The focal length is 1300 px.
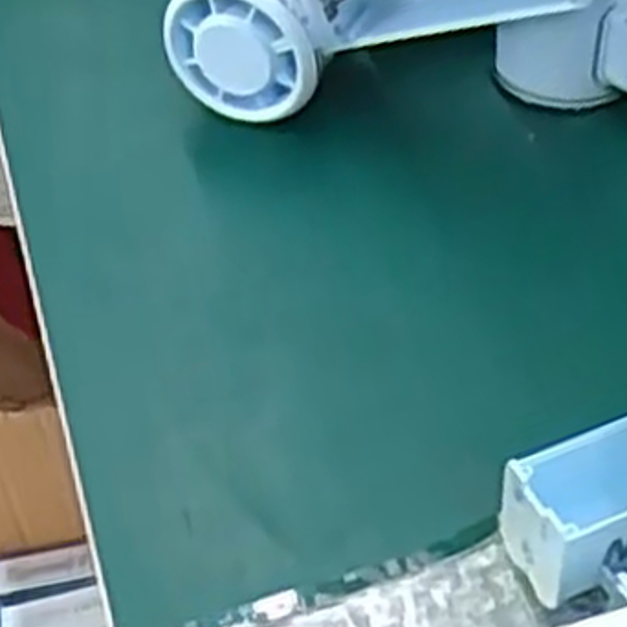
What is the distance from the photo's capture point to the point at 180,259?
440 millimetres

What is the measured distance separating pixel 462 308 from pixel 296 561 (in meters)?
0.12

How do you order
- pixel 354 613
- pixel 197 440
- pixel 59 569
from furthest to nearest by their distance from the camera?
1. pixel 59 569
2. pixel 197 440
3. pixel 354 613

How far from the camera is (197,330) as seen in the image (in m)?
0.41

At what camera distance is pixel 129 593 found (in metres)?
0.34

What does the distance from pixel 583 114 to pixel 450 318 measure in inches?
4.01

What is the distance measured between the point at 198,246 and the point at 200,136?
0.06 metres

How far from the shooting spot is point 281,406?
37.9 centimetres

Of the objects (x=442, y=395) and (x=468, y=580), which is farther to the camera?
(x=442, y=395)

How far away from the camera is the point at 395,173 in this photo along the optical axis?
442mm

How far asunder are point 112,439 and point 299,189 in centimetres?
11.0

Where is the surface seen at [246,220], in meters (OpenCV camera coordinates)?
(-0.023, -0.031, 0.441)

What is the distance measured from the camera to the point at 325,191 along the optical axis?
437mm

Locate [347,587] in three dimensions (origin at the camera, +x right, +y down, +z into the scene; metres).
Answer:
(0.009, 0.069, 0.338)

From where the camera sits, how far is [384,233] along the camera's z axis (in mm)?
429

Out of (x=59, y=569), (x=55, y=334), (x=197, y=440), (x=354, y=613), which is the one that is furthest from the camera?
(x=59, y=569)

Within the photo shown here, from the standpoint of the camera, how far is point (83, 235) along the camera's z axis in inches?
18.38

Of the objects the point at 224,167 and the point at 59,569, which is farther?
the point at 59,569

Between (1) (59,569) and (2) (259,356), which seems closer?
(2) (259,356)

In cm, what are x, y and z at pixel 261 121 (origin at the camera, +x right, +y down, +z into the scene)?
(-1.9, -6.9, 46.8)

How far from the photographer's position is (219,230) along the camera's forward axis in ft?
1.45

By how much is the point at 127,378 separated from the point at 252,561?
0.09 meters

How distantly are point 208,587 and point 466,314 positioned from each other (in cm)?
13.3
